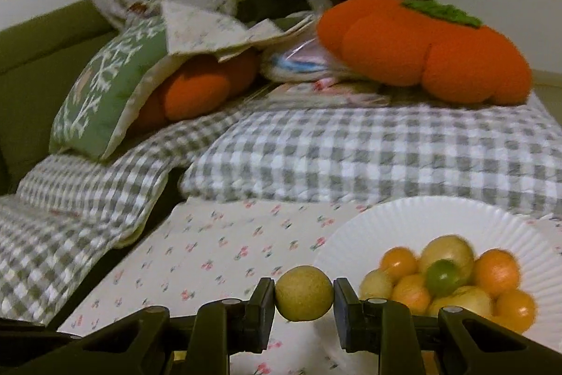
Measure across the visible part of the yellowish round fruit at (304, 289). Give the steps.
Real size ≈ 2.3 cm
Endpoints: (304, 265), (304, 321)
Size in pixels = 321 - 265 = 56 px
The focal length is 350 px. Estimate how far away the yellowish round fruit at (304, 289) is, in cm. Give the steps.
Distance from the camera = focal length · real size / size in pixels = 350 · 2.3 / 56 = 14.4 cm
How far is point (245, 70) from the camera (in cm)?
65.4
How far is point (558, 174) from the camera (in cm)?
31.9
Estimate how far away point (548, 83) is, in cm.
172.8
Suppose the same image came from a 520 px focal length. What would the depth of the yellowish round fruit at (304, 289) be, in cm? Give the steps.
Distance from the camera = focal length · real size / size in pixels = 520 · 2.3 / 56 = 21.4 cm
